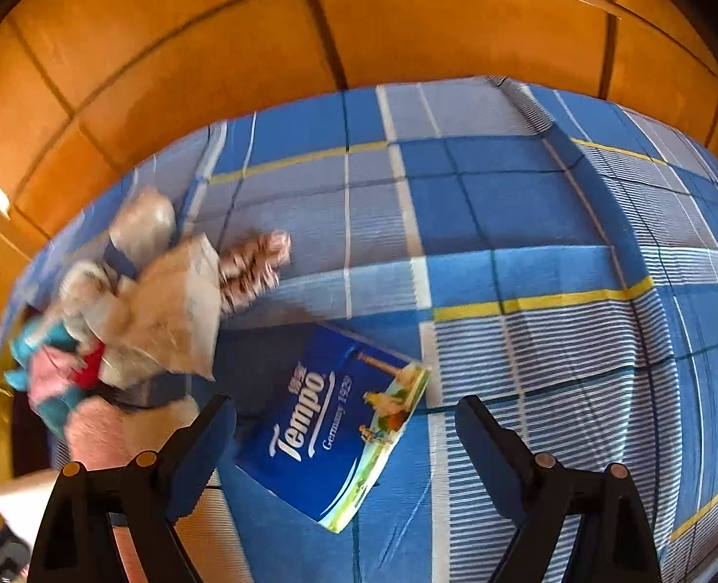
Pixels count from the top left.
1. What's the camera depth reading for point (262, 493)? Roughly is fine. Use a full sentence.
Point (262, 493) is at a depth of 4 inches.
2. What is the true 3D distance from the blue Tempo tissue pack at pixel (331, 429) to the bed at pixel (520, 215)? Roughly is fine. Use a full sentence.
The direct distance between the blue Tempo tissue pack at pixel (331, 429) and the bed at pixel (520, 215) works out to 6 inches.
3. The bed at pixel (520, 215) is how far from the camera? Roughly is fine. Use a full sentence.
Looking through the camera, the bed at pixel (520, 215) is about 6 inches away.
